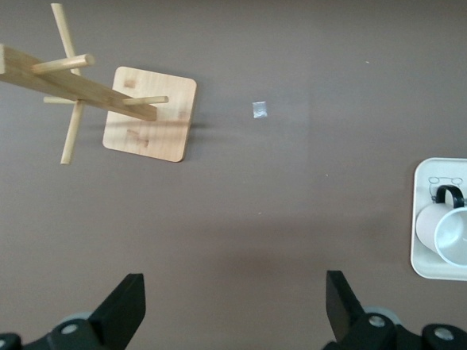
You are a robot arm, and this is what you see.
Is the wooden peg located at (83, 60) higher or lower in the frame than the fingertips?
higher
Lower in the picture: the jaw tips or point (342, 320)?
point (342, 320)
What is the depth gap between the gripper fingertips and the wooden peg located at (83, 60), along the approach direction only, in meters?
0.102
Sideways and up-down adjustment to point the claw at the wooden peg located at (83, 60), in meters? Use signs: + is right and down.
[-0.134, -0.139]
